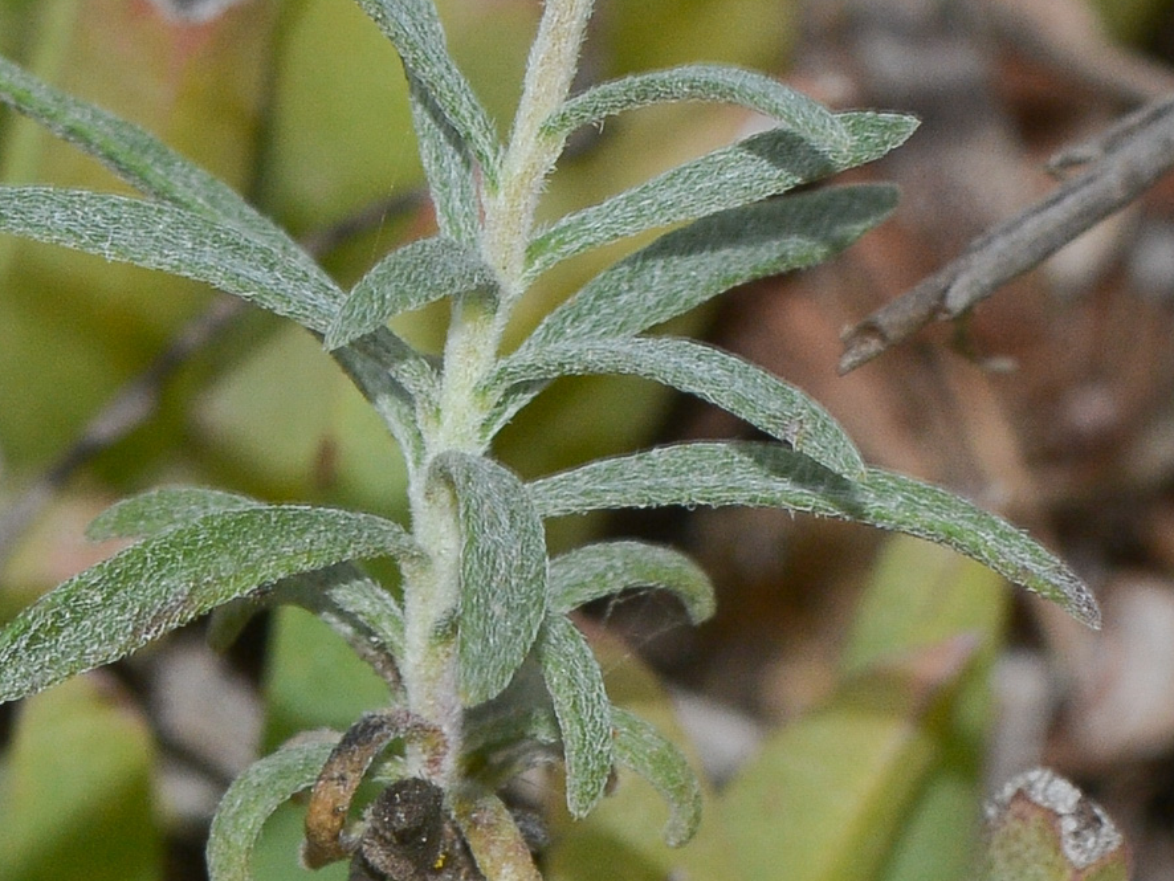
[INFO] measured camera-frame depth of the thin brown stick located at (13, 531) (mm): 177
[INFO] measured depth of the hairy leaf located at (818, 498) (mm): 127
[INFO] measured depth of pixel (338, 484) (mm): 158
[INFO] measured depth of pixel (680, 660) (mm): 213
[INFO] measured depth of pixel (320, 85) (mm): 188
